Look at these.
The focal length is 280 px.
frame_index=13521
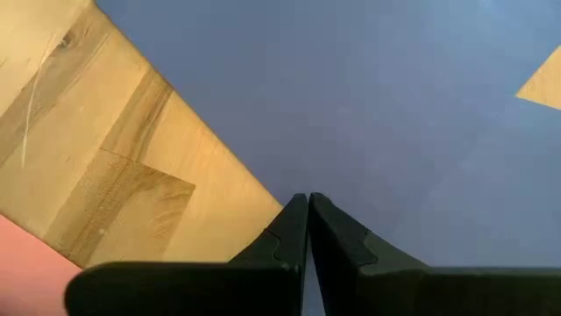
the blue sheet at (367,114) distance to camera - 11.0 cm
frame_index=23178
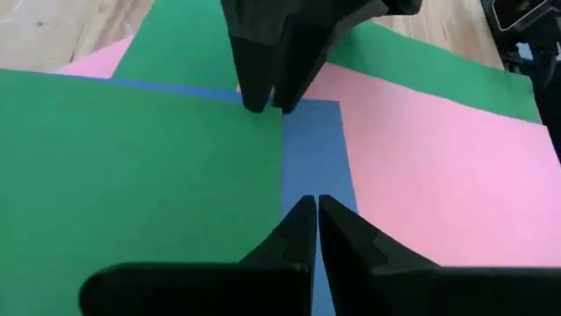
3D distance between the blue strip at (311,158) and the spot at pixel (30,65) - 16.3 cm
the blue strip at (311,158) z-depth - 17.2 cm
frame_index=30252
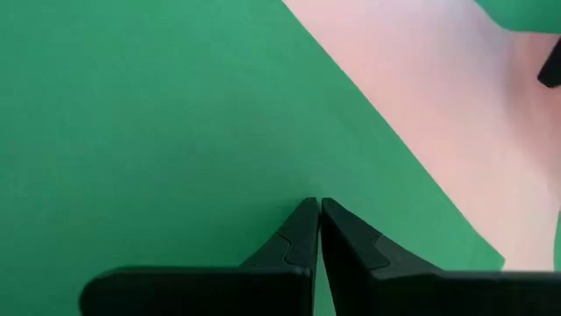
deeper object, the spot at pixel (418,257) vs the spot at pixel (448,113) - the spot at pixel (448,113)
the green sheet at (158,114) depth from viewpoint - 9.5 cm
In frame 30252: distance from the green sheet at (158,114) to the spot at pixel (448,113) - 14.3 cm
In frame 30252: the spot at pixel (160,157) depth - 9.3 cm
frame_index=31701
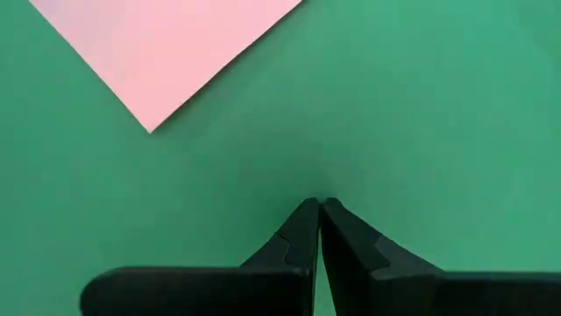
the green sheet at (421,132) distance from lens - 11.1 cm
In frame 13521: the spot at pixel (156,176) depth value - 10.1 cm
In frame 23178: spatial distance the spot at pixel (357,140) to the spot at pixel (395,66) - 8.2 cm
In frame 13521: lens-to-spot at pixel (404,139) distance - 10.8 cm
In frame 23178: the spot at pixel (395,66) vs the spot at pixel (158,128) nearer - the spot at pixel (158,128)
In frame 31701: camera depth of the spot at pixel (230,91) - 10.6 cm
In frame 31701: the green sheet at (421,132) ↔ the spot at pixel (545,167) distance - 5.5 cm
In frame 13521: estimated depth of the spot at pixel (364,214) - 10.1 cm
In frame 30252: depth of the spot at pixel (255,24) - 10.9 cm
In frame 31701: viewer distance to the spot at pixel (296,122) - 10.8 cm
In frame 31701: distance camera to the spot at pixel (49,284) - 10.6 cm
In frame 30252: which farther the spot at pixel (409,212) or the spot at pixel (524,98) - the spot at pixel (524,98)
